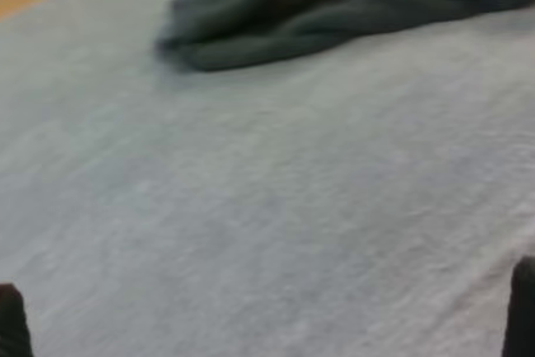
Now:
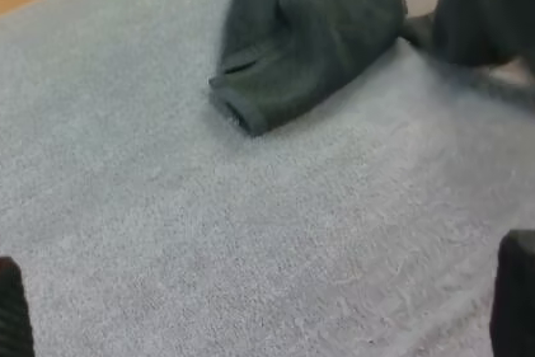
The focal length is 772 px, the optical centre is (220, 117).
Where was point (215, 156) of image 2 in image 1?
[285, 101]
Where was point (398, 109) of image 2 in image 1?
[471, 45]
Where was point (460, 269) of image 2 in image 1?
out of view
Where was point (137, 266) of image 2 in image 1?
[213, 205]
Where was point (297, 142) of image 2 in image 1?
[367, 83]
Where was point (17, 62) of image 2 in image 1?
[95, 24]
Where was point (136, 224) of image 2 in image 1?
[210, 167]
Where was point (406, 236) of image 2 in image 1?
[478, 168]
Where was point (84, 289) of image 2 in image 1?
[163, 227]
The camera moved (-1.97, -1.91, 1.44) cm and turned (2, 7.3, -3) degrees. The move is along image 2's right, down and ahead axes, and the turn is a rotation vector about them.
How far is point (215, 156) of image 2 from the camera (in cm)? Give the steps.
Same point in image 1: (285, 101)
Lens distortion: small
Corrected for the turn = (285, 101) rotated by (-2, -7.3, 3) degrees = (187, 129)
Parallax in x = 187 - 215 = -28 px
Pixels from centre = 187 - 220 = -33 px
Depth = (focal length × move right - pixels from centre × move ahead) / parallax = (772 × (-1.97) - (-33) × 1.44) / (-28) = (-1520.84 - (-47.52)) / (-28) = -1473.32 / (-28) = 52.6 cm
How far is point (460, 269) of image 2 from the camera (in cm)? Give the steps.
Same point in image 1: out of view, so can't triangulate
Depth ≈ 46.7 cm
